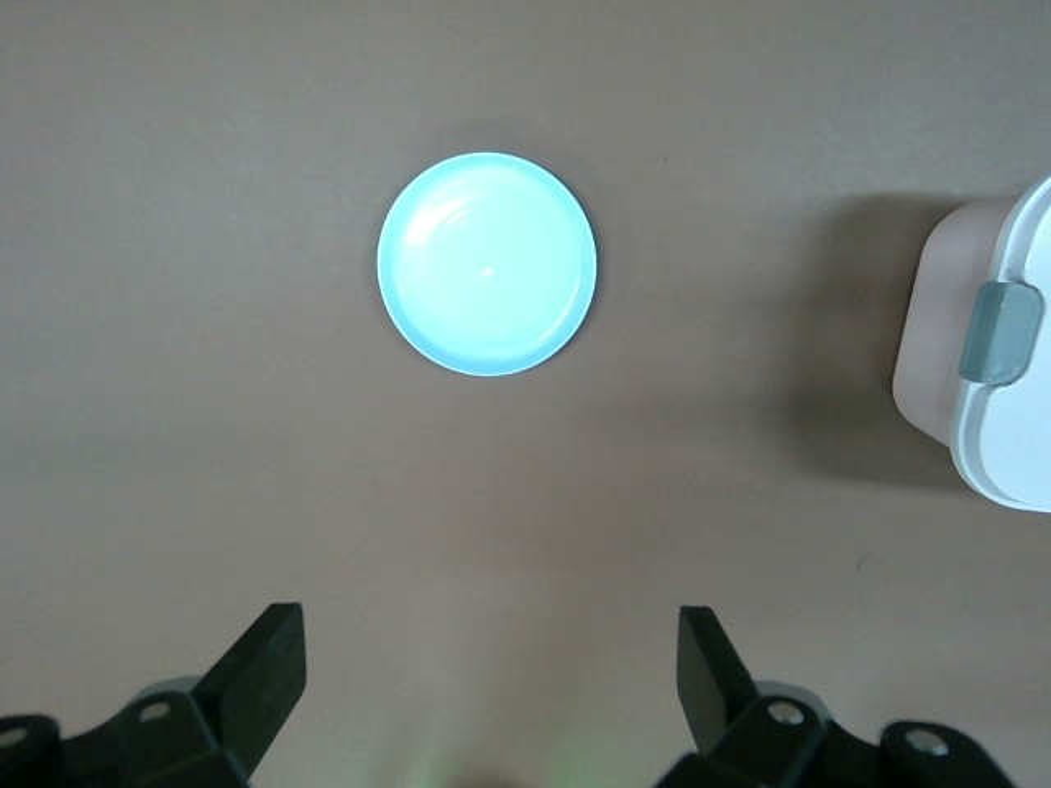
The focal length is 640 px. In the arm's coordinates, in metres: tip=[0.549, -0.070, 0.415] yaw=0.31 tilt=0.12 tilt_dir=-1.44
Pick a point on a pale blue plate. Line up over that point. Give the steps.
Pale blue plate: pixel (486, 242)
Going straight down, the gripper lands at: (529, 375)
Gap right in the image ≈ -0.034 m
Gap up in the image ≈ 0.117 m
Image right, in the arm's axes = (cos(yaw), sin(yaw)) = (cos(0.31), sin(0.31)) = (0.952, 0.305)
Image up, in the arm's axes = (-sin(yaw), cos(yaw)) = (-0.305, 0.952)
Move = gap right × image right + gap up × image up = -0.034 × (0.952, 0.305) + 0.117 × (-0.305, 0.952) = (-0.068, 0.101) m
New position = tip + move = (0.549, -0.070) + (-0.068, 0.101) = (0.481, 0.031) m
Distance to move = √((-0.068)² + 0.101²) = 0.122 m
Lined up to begin with (within 0.02 m)? 0.122 ≥ 0.02, so no
